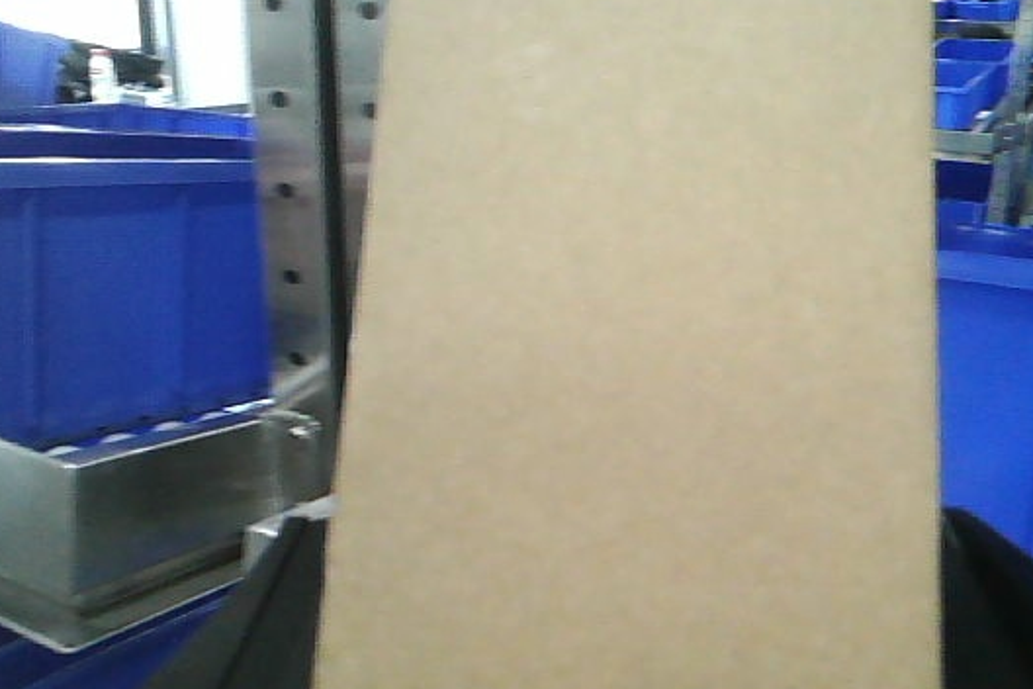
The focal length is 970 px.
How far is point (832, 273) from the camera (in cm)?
7.8
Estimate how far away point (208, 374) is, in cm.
68.3
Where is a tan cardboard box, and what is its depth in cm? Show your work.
Position in the image: (642, 347)
Edge pixels: (353, 344), (936, 344)
Size in the image = 936 - 353 = 583 px
Real size ~ 4.7 cm
Depth = focal length * real size / size in the image = 970 * 4.7 / 583 = 7.8 cm
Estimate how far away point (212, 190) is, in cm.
64.7
